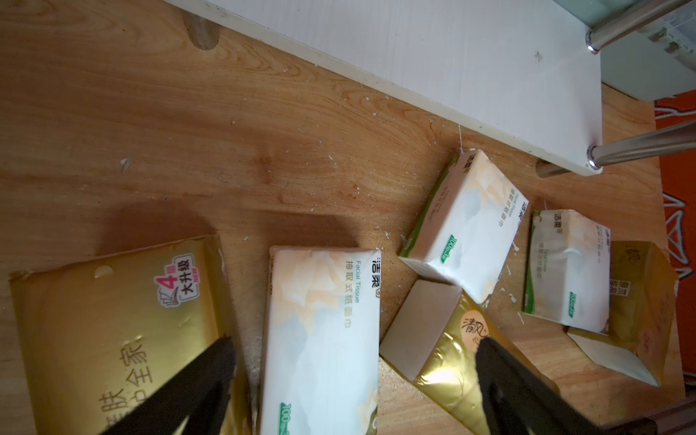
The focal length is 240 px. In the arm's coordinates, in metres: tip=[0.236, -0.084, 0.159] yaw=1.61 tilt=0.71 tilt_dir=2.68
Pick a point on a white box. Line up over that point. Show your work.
White box: pixel (320, 339)
Where the gripper would land: (305, 302)
Gap right in the picture ≈ 0.011 m
Gap up in the picture ≈ -0.025 m
Picture right, in the arm's axes = (cos(yaw), sin(yaw)) = (cos(1.61), sin(1.61)) = (-0.039, 0.999)
Picture up, in the arm's axes = (-sin(yaw), cos(yaw)) = (-0.999, -0.039)
Move = gap right × picture right + gap up × picture up = 0.011 × (-0.039, 0.999) + (-0.025) × (-0.999, -0.039) = (0.025, 0.012) m
Target = tip + move = (0.236, -0.084) + (0.025, 0.012) = (0.261, -0.072) m
Length of the move = √(0.025² + 0.012²) = 0.028 m
Lined up before moving (within 0.02 m)? 0.028 ≥ 0.02, so no
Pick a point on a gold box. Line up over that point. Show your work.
Gold box: pixel (112, 320)
Where the gripper would land: (305, 302)
Gap right in the picture ≈ -0.102 m
Gap up in the picture ≈ 0.003 m
Picture right, in the arm's axes = (cos(yaw), sin(yaw)) = (cos(1.61), sin(1.61)) = (-0.039, 0.999)
Picture up, in the arm's axes = (-sin(yaw), cos(yaw)) = (-0.999, -0.039)
Move = gap right × picture right + gap up × picture up = -0.102 × (-0.039, 0.999) + 0.003 × (-0.999, -0.039) = (0.001, -0.102) m
Target = tip + move = (0.236, -0.084) + (0.001, -0.102) = (0.237, -0.186) m
Length of the move = √(0.001² + (-0.102)²) = 0.102 m
Lined up before moving (within 0.02 m)? 0.102 ≥ 0.02, so no
